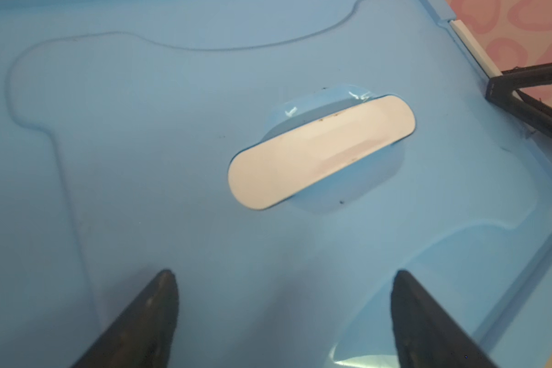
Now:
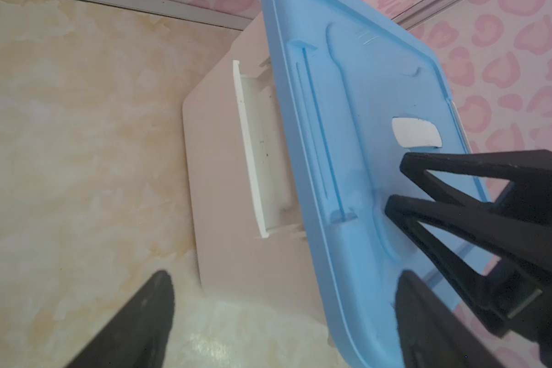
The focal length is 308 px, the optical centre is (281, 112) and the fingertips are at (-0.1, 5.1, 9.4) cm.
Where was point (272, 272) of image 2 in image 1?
out of view
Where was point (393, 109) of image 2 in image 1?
[243, 137]
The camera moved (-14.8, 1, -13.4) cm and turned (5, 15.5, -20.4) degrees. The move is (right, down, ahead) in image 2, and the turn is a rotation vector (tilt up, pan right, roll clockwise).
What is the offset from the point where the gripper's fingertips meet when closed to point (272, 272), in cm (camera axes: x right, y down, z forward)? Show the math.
Same point in image 1: out of view, so can't triangulate
Estimated depth ~ 18.8 cm
Right of the camera ~ -0.5 cm
Down from the camera ~ 9.2 cm
Offset = (right, down, depth) - fingertips = (-0.5, 9.2, 18.8) - (-0.1, 5.1, 9.4) = (-0.4, 4.1, 9.4) cm
Would closing now pinch that exact spot? no
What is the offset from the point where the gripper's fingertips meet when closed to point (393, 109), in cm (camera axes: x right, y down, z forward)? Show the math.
Same point in image 1: (243, 137)
Lens distortion: small
With the camera's turn undone = (243, 137) rotated by (-5, -15.5, 20.4) degrees = (142, 135)
Shift in x = 142 - 393 = -251 px
Pixels from centre = 142 - 281 = -139 px
Depth = (focal length * move right - pixels from centre * move ahead) / shift = (308 * (-14.8) - (-139) * (-13.4)) / (-251) = (-4558.4 - 1862.6) / (-251) = -6421 / (-251) = 25.6 cm
Right of the camera = (x - centre x) * depth / focal length = (393 - 281) * 25.6 / 308 = 9.3 cm
Down from the camera = (y - centre y) * depth / focal length = (109 - 112) * 25.6 / 308 = -0.2 cm
Offset = (right, down, depth) - fingertips = (9.3, -0.2, 25.6) - (-0.1, 5.1, 9.4) = (9.4, -5.3, 16.2) cm
Would closing now pinch that exact spot? no
